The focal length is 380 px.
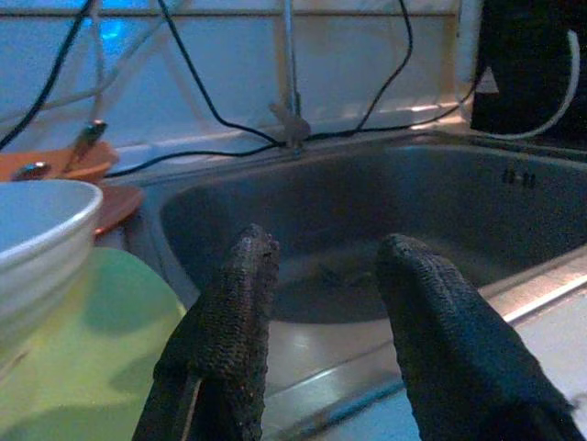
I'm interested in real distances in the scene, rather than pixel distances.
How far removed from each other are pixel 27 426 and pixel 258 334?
12.6 cm

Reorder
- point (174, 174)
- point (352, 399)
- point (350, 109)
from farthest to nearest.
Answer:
1. point (350, 109)
2. point (174, 174)
3. point (352, 399)

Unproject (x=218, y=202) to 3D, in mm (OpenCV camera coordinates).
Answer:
(-99, -24, 475)

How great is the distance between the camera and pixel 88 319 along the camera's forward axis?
0.172 metres

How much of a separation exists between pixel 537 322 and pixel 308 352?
0.114 m

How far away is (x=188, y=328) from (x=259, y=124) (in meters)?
0.526

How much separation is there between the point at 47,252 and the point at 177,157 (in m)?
0.427

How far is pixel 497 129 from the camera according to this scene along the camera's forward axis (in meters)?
0.590

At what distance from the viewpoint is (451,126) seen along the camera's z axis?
2.137 ft

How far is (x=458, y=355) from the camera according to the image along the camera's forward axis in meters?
0.061

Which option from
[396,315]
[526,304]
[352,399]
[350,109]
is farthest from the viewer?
[350,109]

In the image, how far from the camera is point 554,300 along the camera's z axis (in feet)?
0.618

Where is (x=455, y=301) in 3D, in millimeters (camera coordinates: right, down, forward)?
(29, 15, 68)

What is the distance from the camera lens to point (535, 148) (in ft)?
1.631

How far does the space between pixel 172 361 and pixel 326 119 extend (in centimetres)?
61.2

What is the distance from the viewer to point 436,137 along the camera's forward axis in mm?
616

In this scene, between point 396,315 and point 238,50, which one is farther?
point 238,50

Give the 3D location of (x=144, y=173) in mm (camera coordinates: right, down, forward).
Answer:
(-205, -66, 501)

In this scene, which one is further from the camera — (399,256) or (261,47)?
(261,47)

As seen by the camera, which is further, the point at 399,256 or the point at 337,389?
the point at 337,389

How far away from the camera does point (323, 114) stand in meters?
0.631

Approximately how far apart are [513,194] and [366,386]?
45.5cm

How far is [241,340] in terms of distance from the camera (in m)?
0.064
